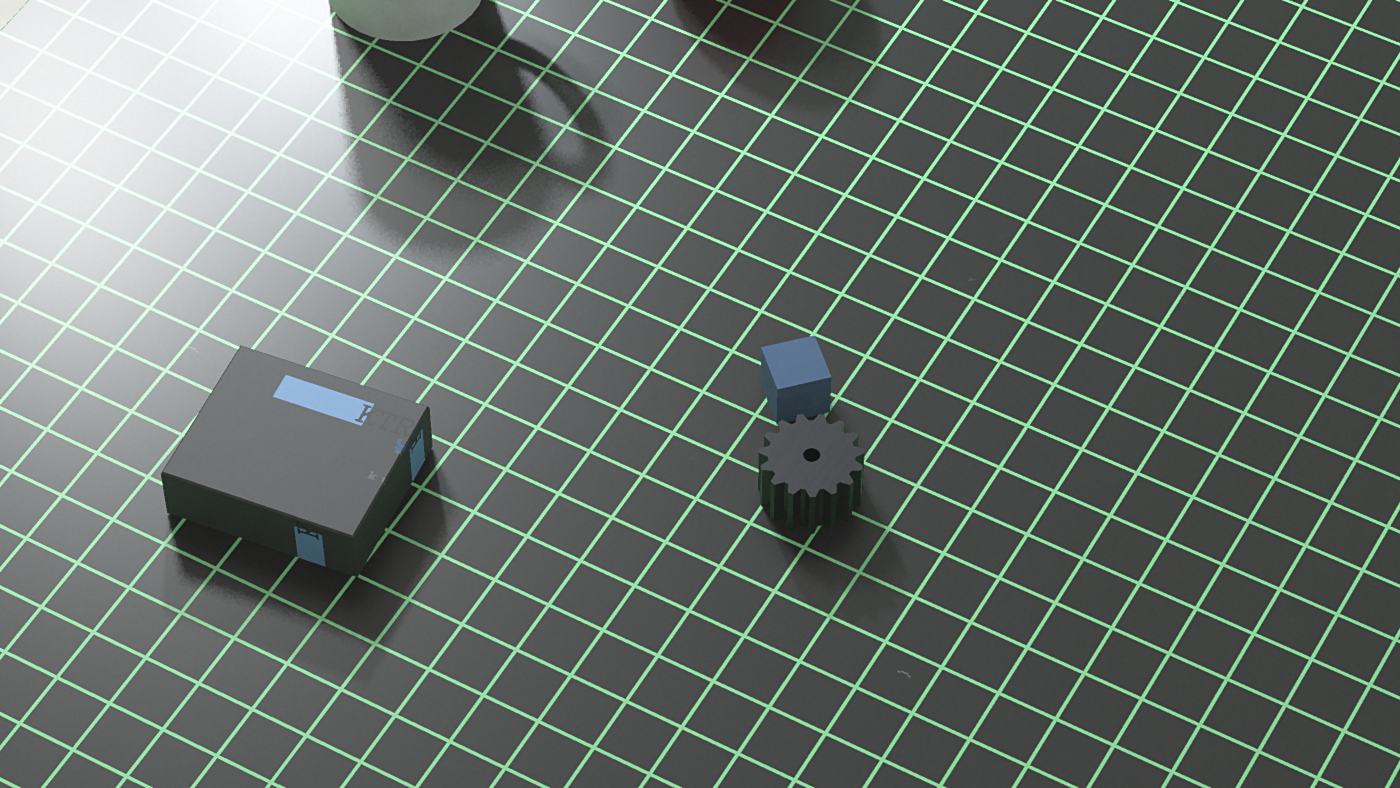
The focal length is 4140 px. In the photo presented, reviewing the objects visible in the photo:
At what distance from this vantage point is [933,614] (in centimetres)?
159.3

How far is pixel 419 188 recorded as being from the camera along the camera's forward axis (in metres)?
1.730

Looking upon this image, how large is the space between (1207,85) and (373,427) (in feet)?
1.321

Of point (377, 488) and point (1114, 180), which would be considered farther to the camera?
point (1114, 180)

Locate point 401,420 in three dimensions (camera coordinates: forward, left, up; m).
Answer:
(1.618, 0.117, -0.010)

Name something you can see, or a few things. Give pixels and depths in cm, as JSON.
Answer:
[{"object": "gear", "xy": [811, 473], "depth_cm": 160.6}, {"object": "cube", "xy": [795, 379], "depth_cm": 163.7}]

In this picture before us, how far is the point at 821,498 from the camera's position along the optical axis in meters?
1.606

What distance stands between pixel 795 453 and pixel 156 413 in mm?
258

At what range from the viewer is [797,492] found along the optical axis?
1601 millimetres

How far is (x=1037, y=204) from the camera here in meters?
1.725

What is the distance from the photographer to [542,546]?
1.613 meters

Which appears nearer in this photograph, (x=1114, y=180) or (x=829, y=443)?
(x=829, y=443)

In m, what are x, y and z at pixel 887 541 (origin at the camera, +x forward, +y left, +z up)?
(1.615, -0.073, -0.057)

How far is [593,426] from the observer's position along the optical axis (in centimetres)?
165.0

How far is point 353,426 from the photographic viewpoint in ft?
5.303

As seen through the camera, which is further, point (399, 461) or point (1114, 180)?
point (1114, 180)

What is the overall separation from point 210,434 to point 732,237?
241 millimetres

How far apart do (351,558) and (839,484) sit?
0.190 meters
